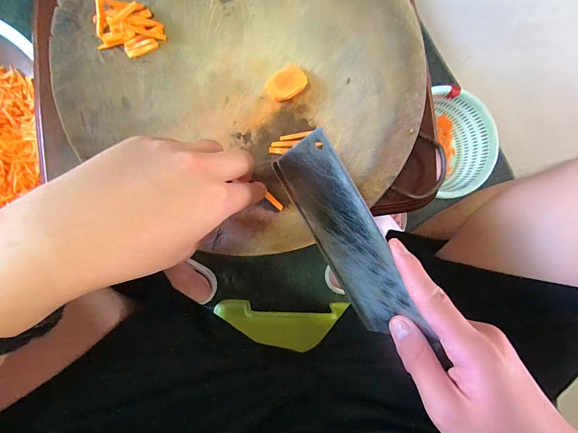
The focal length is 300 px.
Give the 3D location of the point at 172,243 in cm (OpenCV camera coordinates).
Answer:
(-6.9, 1.6, 17.9)

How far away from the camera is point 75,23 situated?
271mm

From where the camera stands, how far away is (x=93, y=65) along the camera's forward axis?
0.27 metres

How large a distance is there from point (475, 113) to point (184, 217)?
2.643 ft

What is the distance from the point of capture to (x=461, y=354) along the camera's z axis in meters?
0.20

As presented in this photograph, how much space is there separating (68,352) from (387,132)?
0.36 metres

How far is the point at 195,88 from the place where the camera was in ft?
0.93

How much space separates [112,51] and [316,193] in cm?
22.3

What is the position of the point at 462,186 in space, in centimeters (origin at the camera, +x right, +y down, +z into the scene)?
(43.6, -7.6, 76.7)

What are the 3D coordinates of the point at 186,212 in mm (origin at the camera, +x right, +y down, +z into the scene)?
(-60, -2, 179)

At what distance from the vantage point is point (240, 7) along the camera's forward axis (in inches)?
11.31

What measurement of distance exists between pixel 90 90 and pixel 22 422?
269 millimetres

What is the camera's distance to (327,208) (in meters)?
0.25

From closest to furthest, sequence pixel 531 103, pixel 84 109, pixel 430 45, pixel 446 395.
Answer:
1. pixel 446 395
2. pixel 84 109
3. pixel 430 45
4. pixel 531 103

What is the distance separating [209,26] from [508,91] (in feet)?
3.70

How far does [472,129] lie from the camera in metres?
0.77

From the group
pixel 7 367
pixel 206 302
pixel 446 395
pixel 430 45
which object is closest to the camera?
pixel 446 395

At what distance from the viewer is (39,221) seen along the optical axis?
0.14 m

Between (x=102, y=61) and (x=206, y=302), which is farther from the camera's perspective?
(x=206, y=302)

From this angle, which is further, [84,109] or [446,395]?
[84,109]

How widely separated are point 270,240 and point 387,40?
0.751 feet

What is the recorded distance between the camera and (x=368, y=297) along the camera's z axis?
0.26 metres

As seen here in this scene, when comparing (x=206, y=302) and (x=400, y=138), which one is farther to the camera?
(x=206, y=302)
